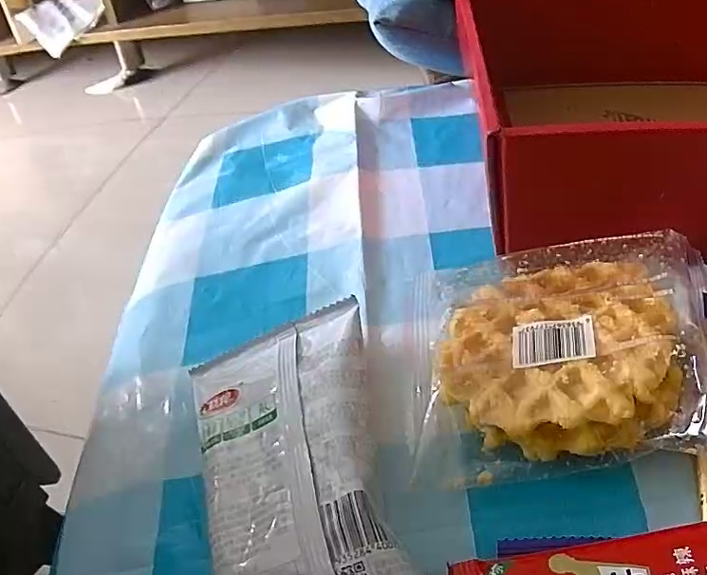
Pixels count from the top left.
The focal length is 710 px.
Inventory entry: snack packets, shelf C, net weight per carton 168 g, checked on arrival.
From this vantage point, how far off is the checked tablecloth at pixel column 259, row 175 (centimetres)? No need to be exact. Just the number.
38
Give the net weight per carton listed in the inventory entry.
The net weight per carton is 168 g.
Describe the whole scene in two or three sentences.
A table covered with a blue and white checked cloth holds a clear packet of waffles, a white and grey sealed packet and part of a red packet. An open red box stands behind the waffles. Beyond the table are a shiny tiled floor, a low wooden shelf and some blue fabric.
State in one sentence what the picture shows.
The picture shows packaged snacks and an open red box on a table with a checked cloth.
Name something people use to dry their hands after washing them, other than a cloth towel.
A paper towel
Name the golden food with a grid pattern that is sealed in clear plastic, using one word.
Waffles
